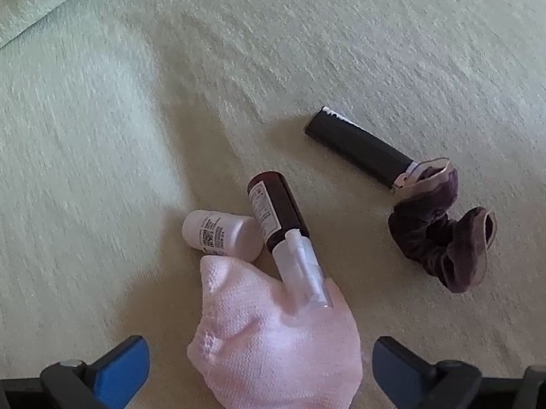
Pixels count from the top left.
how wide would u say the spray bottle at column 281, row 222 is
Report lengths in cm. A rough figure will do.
roughly 2 centimetres
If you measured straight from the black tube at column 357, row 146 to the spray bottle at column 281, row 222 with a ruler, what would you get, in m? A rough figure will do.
Around 0.07 metres.
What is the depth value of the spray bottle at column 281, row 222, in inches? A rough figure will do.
I'd estimate 9 inches.
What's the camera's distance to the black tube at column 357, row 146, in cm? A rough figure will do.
Somewhere near 24 centimetres.
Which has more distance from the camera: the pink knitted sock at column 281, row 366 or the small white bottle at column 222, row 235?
The small white bottle sits farther back.
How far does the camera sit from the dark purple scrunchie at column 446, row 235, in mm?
Estimated at 200 millimetres.
